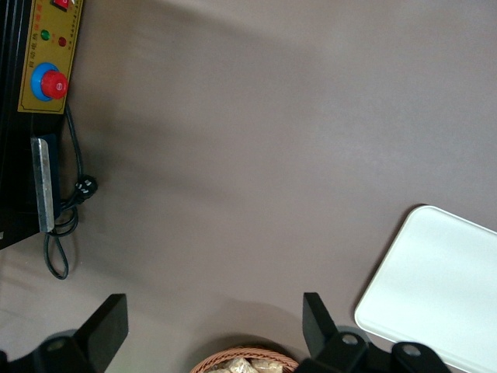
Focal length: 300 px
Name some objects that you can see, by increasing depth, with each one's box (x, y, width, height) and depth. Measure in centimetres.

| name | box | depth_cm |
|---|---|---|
| black machine | [0, 293, 450, 80] | 10.5 |
| black machine | [0, 0, 98, 279] | 39.4 |
| white rectangular tray | [355, 206, 142, 167] | 52.6 |
| brown wicker basket | [190, 347, 108, 26] | 53.6 |

